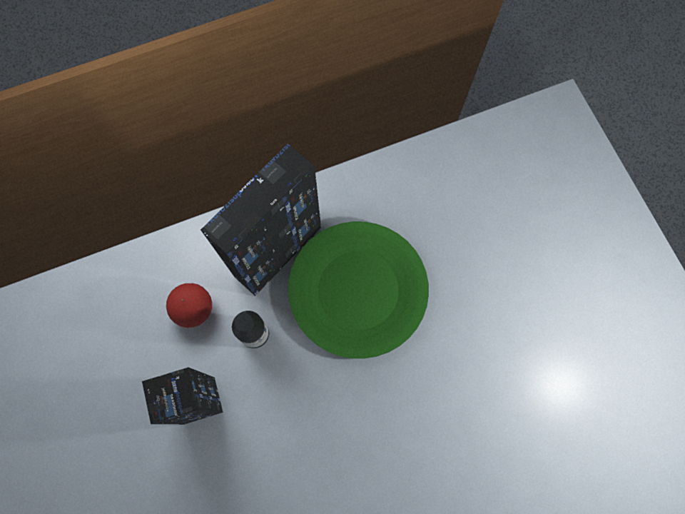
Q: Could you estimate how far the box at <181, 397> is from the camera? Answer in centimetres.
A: around 89.1 centimetres
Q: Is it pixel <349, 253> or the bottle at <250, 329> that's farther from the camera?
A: pixel <349, 253>
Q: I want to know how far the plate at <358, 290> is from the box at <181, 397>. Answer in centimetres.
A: around 39.7 centimetres
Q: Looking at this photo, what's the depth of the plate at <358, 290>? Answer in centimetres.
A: around 113.5 centimetres
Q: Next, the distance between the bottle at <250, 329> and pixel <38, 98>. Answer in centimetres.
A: around 63.0 centimetres
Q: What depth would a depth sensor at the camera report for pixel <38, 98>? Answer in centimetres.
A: around 114.1 centimetres
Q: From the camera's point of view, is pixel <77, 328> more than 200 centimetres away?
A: no
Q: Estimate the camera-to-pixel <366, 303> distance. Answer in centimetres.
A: around 112.7 centimetres
